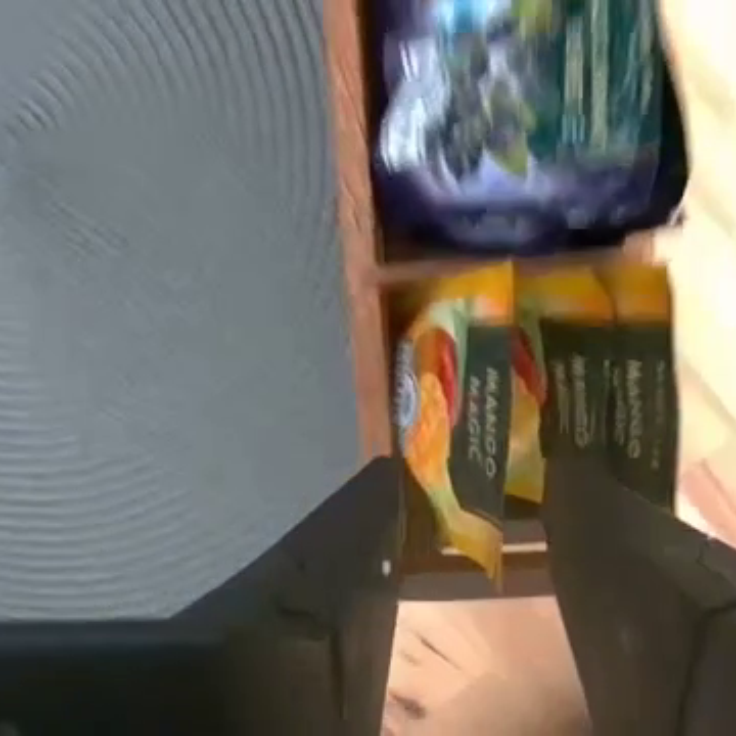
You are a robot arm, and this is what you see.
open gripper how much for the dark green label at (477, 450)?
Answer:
1.1 cm
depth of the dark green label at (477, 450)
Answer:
14.2 cm
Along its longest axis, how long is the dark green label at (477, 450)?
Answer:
4.0 cm
